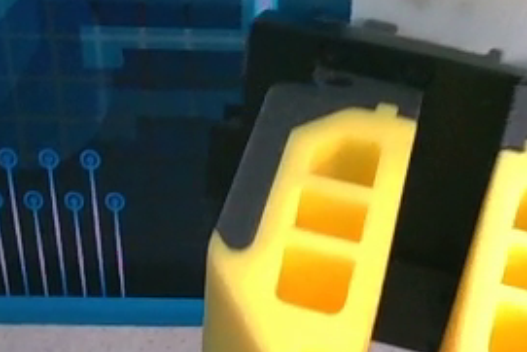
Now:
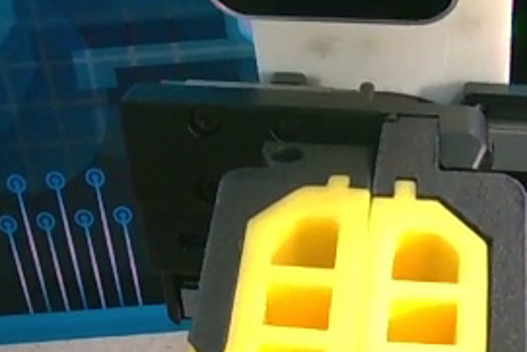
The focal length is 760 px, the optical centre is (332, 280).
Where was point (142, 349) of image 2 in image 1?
[123, 341]
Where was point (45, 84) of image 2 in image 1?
[49, 58]
